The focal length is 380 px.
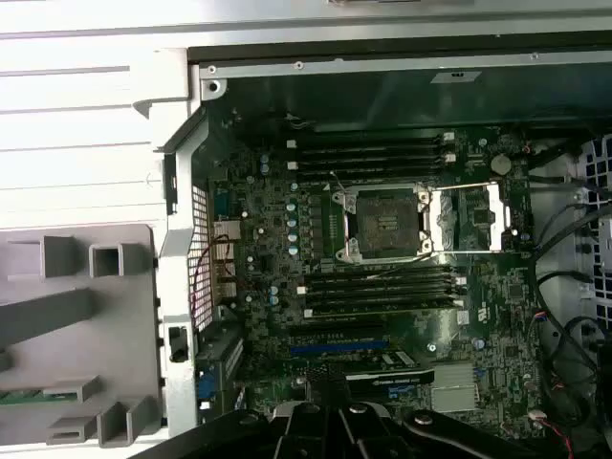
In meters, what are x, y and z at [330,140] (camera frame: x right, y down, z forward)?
(0.025, -0.089, 0.363)

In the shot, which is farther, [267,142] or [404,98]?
[267,142]

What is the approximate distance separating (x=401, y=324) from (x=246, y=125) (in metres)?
0.232

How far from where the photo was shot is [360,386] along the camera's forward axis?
0.292 metres

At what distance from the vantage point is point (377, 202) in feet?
1.189

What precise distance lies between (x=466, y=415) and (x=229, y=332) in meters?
0.241

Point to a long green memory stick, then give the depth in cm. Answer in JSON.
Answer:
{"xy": [37, 394], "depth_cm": 35.3}

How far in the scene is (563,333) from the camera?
349 mm

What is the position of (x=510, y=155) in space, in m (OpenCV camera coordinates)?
(0.202, -0.076, 0.369)

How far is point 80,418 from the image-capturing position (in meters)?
0.359

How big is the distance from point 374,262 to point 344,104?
0.150 m

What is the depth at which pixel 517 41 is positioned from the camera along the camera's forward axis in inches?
8.57

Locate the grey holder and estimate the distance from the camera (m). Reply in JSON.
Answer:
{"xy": [86, 287], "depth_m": 0.372}

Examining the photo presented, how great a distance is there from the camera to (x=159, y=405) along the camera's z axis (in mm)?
373

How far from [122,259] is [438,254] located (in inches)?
11.48

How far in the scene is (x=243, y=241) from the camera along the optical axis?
36.1 cm

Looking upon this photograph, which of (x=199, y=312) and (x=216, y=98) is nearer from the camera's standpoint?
(x=216, y=98)

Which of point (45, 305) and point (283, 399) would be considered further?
point (283, 399)

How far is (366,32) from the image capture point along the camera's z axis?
1.284 feet
